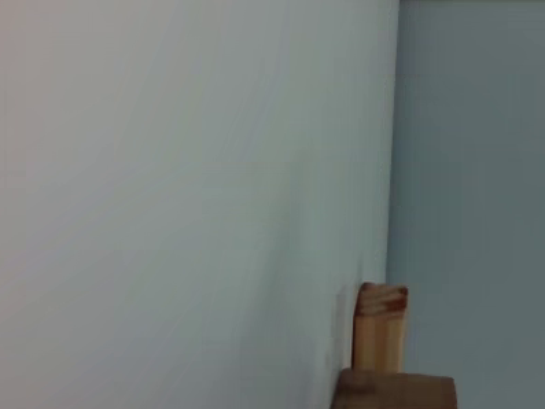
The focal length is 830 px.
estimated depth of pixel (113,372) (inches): 2.4
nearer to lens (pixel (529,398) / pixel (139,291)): pixel (139,291)
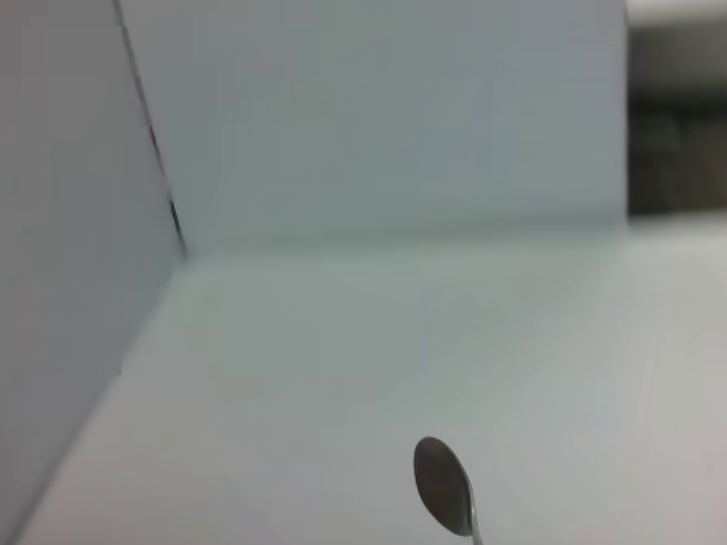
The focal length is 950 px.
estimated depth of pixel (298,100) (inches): 31.9
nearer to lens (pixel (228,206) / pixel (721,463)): pixel (721,463)
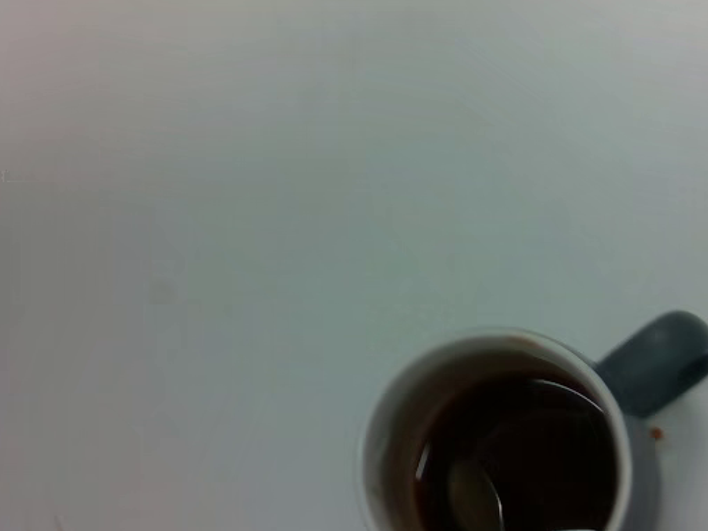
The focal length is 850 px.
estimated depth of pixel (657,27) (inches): 14.0
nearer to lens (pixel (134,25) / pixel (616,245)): pixel (616,245)
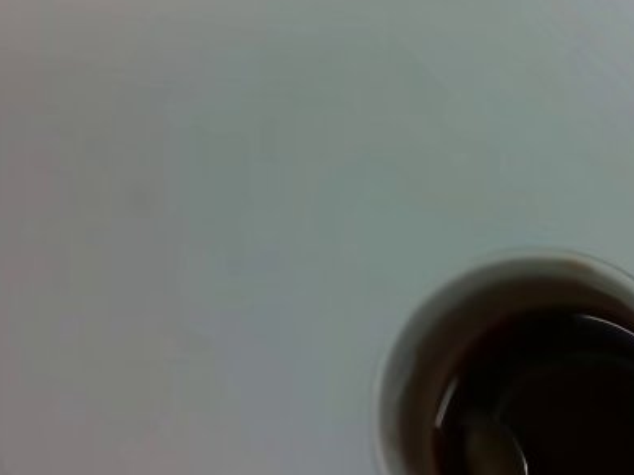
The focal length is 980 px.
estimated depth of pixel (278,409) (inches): 13.9
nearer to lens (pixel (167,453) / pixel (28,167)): pixel (167,453)
